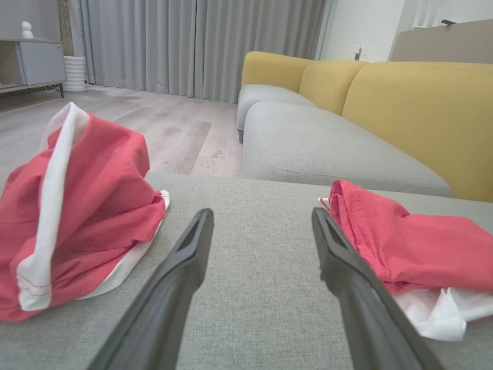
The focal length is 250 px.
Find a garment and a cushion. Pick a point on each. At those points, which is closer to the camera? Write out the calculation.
Garment: at (54, 202), depth ≈ 16.0 cm
Cushion: at (307, 148), depth ≈ 69.7 cm
Depths: 16.0 < 69.7
Closer: garment
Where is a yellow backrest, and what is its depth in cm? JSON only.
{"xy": [488, 121], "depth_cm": 65.6}
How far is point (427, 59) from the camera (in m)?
1.31
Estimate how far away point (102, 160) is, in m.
0.21
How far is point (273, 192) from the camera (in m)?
0.38
